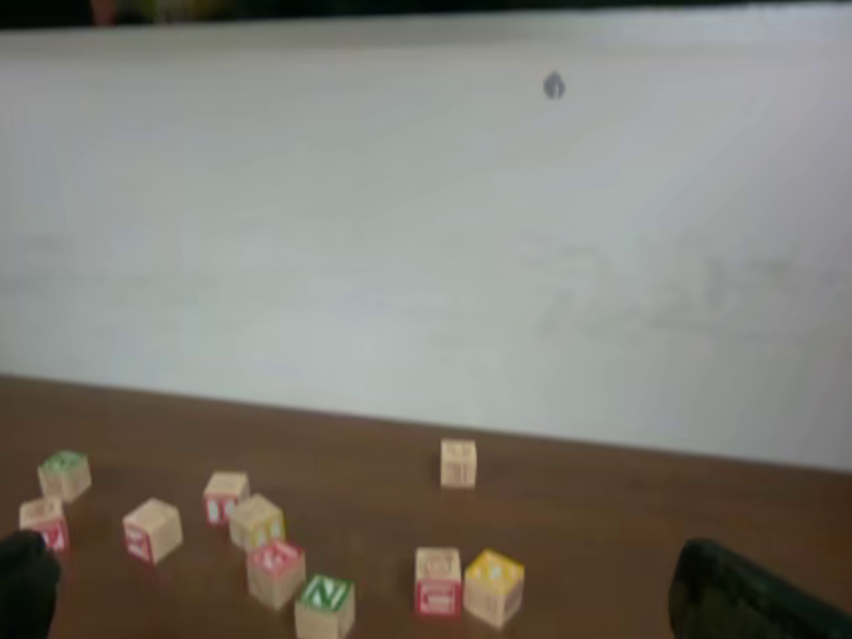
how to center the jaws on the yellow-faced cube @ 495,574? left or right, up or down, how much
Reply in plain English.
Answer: Roughly 0.090 m to the right and 0.258 m down.
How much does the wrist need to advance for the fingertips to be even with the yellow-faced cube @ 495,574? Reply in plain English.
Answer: 0.255 m from the fingertips.
